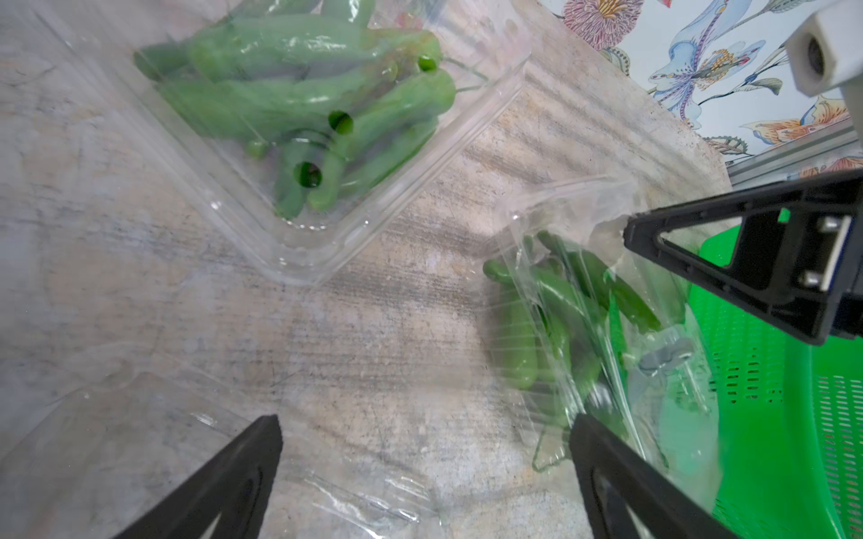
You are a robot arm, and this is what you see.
Relative to the gripper, how far over to the left or right is the green basket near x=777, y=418?
1. right by 0.214 m
2. left by 0.214 m
1.
Please report the distance between the lens and the green basket.
1. 0.185 m
2. 0.399 m
3. 0.086 m
1.
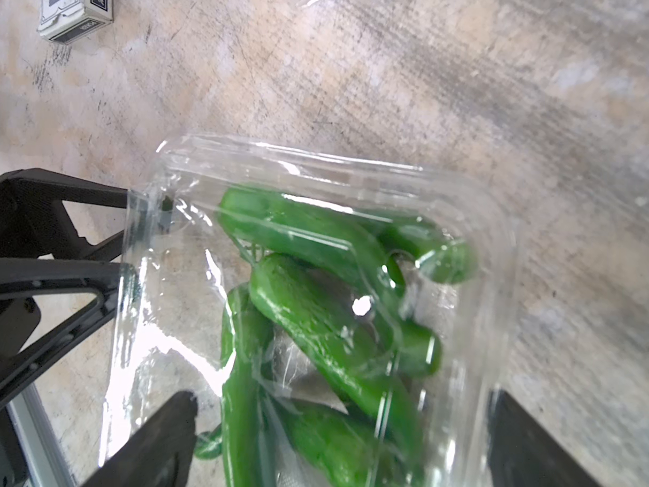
Relative to the gripper, how far over to the left or right is the small box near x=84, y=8?
1. right by 0.167 m
2. left by 0.167 m
2.
Please report the distance between the lens and the pepper near x=330, y=336.
1. 0.119 m
2. 0.247 m
3. 0.516 m
1.
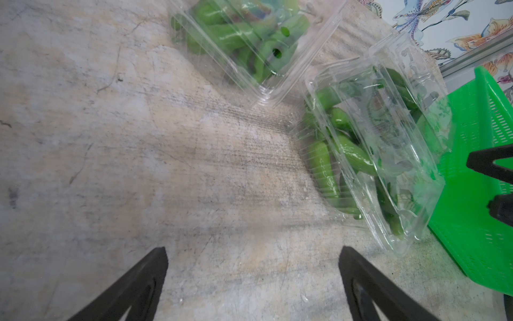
Relative to the gripper, how far over to the left or right is the green basket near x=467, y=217?
1. right by 0.277 m
2. left by 0.277 m
1.
Please report the distance between the lens and the green basket.
1. 0.107 m
2. 0.343 m
3. 0.158 m
4. 0.233 m
4.
